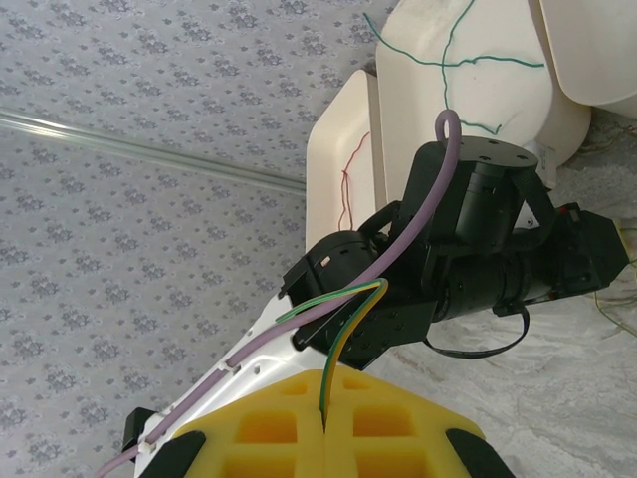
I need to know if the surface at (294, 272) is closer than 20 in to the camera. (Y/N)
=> Y.
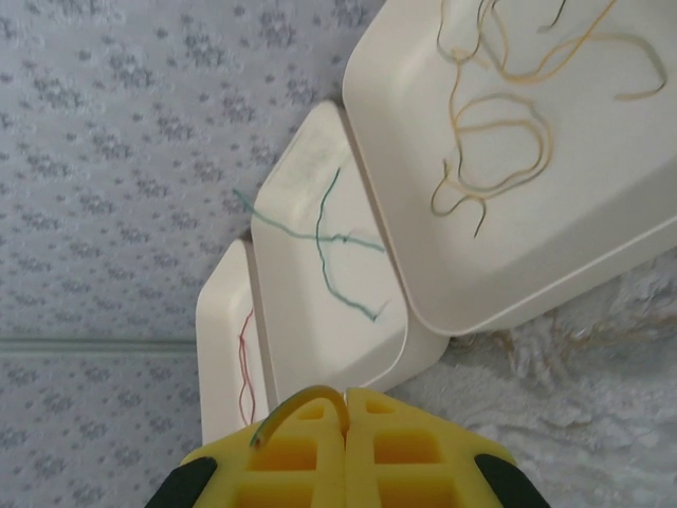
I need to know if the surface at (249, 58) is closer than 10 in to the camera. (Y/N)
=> N.
